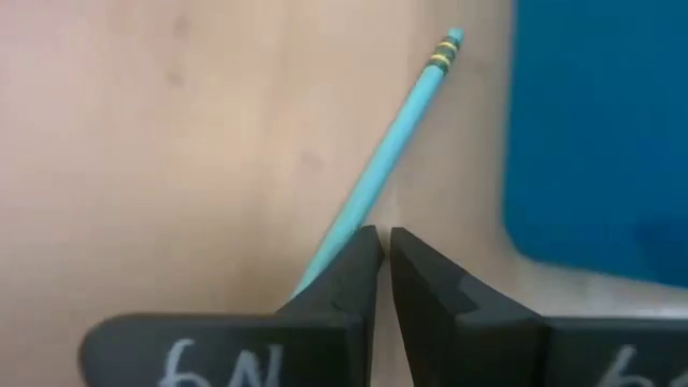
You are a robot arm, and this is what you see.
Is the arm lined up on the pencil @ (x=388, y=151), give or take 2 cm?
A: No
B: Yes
A: No
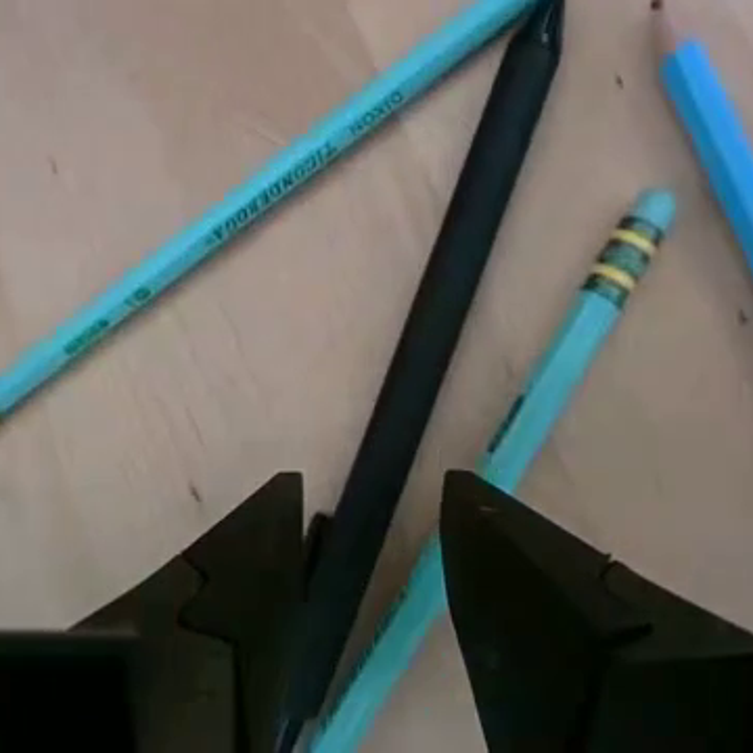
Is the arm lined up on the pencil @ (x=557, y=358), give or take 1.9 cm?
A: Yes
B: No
B: No
